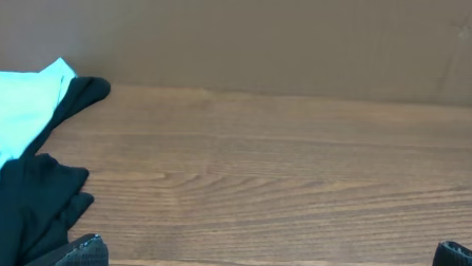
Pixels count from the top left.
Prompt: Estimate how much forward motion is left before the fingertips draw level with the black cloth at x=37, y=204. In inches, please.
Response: About 6.7 inches, forward only.

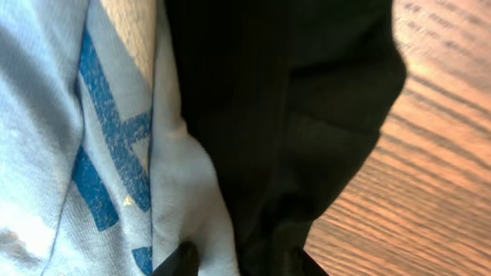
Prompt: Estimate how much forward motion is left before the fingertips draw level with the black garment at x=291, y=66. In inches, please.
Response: About 0.8 inches, forward only.

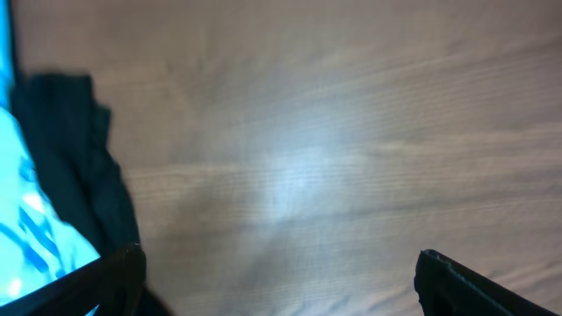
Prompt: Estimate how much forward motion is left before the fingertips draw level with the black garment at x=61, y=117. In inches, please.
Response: About 8.1 inches, forward only.

